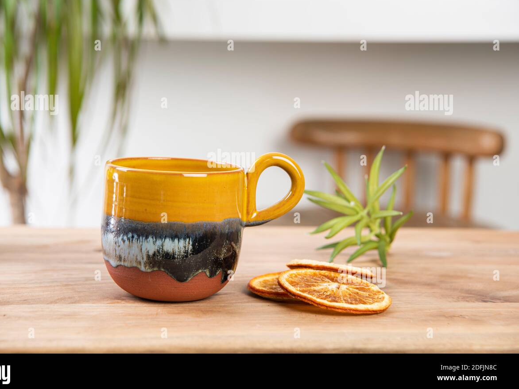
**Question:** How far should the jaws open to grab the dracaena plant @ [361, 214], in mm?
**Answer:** About 81 mm.

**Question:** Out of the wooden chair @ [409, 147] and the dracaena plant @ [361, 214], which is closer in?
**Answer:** It's the dracaena plant.

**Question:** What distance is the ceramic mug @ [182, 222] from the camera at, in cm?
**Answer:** 52.4 cm or so.

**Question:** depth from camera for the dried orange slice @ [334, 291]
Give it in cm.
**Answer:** Roughly 54.6 cm from the viewpoint.

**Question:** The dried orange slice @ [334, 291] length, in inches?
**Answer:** I'd say 2.9 in.

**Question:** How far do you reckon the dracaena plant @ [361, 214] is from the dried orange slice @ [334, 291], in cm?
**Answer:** It's about 14.6 cm.

